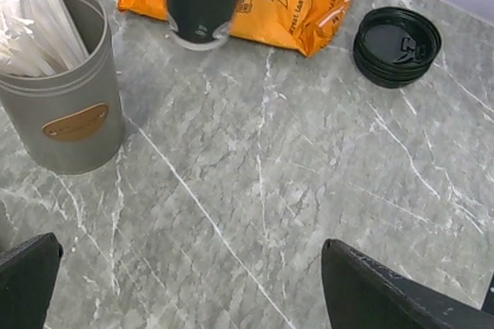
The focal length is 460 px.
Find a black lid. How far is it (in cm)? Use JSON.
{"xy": [397, 43], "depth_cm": 52.8}
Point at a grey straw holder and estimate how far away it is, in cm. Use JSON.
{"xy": [67, 119], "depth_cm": 37.5}
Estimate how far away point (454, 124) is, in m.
0.528
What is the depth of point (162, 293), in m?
0.426
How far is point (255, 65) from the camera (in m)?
0.537
